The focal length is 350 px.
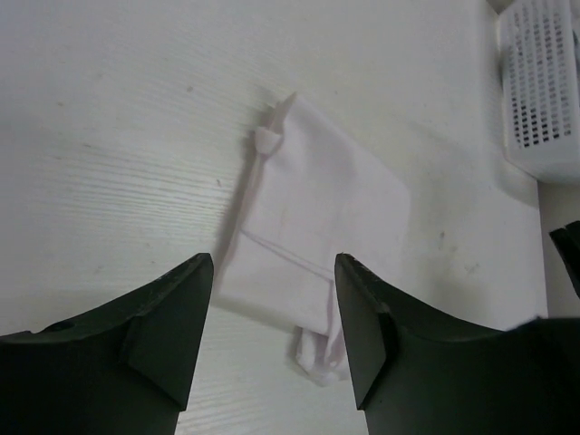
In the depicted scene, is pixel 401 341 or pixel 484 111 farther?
pixel 484 111

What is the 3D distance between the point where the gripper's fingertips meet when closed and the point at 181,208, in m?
0.099

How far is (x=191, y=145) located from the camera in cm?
23.3

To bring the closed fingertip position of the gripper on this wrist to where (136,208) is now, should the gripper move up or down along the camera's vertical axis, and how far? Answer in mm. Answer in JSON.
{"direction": "up", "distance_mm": 25}

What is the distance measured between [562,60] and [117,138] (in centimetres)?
62.6

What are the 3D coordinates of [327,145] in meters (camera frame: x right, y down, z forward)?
(0.035, -0.062, 0.282)

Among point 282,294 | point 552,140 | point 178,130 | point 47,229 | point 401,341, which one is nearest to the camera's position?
point 401,341

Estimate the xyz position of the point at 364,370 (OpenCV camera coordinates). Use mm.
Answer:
(23, 42, 100)

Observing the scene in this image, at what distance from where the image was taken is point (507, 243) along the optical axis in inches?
21.66

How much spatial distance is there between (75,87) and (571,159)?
605 mm

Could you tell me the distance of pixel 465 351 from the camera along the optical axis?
45 millimetres

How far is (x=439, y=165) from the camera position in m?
0.437

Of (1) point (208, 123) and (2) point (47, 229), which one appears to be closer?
(2) point (47, 229)

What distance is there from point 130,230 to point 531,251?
66.9 cm

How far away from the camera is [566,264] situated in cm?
33.4

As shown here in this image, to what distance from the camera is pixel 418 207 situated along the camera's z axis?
0.397 meters

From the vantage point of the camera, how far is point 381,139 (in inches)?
14.43

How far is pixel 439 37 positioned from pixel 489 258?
316mm

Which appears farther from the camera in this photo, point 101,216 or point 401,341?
point 101,216

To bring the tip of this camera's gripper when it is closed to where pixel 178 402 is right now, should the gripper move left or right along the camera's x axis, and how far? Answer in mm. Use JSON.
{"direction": "left", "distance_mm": 27}

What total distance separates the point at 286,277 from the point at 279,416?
100 millimetres

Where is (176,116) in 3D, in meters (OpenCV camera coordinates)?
(-0.069, -0.069, 0.228)

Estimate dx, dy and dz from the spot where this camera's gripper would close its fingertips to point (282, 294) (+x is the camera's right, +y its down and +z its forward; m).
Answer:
(0.004, 0.037, 0.115)

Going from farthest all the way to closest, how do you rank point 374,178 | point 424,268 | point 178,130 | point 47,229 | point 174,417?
point 424,268 → point 374,178 → point 178,130 → point 47,229 → point 174,417

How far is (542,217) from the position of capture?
671 millimetres

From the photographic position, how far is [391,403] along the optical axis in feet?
0.250
